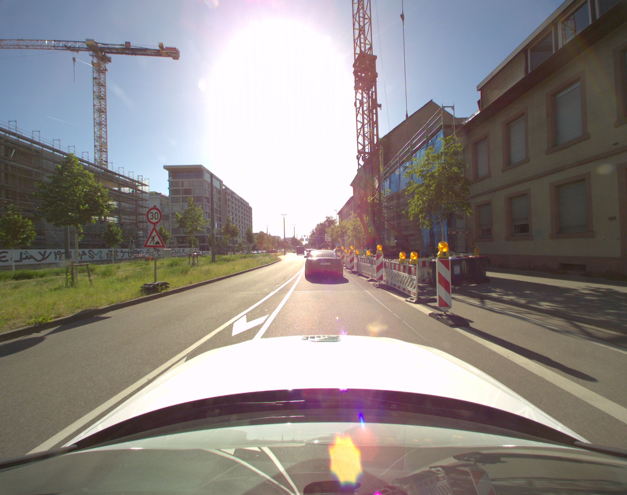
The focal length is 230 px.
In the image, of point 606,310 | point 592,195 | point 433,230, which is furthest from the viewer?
point 433,230

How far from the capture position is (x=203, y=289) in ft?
29.2

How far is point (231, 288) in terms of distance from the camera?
350 inches

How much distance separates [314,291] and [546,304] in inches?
249

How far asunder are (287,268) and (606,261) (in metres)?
15.6

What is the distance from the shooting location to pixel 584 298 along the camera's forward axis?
6005 millimetres

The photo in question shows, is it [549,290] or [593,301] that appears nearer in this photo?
[593,301]

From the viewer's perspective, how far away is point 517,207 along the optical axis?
38.3 ft

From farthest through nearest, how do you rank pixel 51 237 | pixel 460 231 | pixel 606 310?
1. pixel 51 237
2. pixel 460 231
3. pixel 606 310

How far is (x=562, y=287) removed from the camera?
7.38 m

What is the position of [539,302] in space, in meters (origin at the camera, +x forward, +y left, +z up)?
(6.04, -5.69, -1.43)

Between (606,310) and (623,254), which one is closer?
(606,310)

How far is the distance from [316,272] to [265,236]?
4085 cm

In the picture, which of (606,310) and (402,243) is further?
(402,243)

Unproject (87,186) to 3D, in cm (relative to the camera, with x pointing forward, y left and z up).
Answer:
(1025, 1005, 255)

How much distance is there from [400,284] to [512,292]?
3.37 meters

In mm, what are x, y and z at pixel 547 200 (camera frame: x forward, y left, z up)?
(10016, -9815, 1936)

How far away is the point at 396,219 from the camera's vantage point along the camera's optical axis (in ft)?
52.9

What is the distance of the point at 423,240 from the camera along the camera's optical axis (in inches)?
692

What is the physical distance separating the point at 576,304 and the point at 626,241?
4578mm

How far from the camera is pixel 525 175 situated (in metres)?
11.0

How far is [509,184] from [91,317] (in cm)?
1679

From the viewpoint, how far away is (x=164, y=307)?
6089 mm
